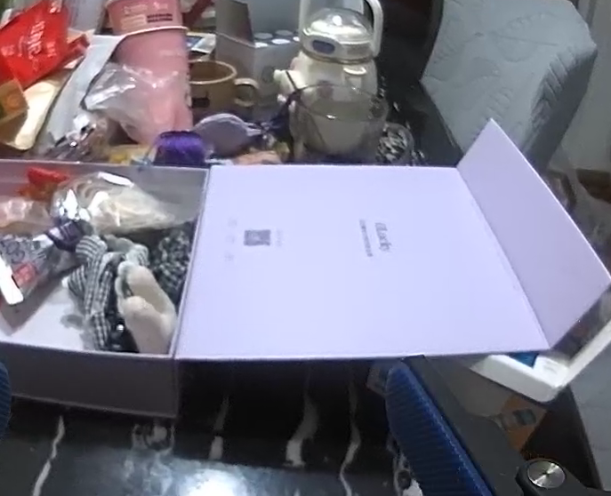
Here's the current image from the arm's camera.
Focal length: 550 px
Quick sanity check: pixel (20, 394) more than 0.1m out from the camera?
yep
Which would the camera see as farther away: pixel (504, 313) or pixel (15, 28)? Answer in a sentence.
Pixel (15, 28) sits farther back.
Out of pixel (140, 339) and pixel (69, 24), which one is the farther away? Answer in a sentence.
Pixel (69, 24) is deeper.
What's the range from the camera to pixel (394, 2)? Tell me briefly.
About 3.707m from the camera.
